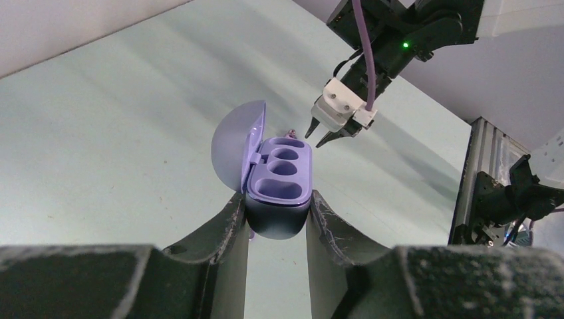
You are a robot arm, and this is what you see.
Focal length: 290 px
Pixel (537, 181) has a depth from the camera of 18.2 inches.
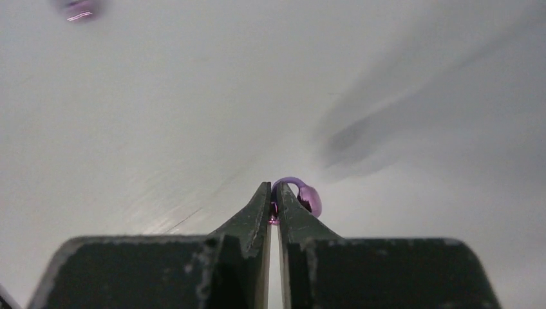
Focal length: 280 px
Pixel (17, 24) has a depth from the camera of 7.3 inches.
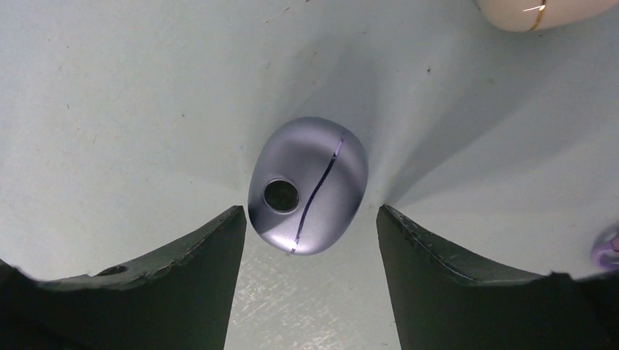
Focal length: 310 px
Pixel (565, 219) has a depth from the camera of 5.5 inches.
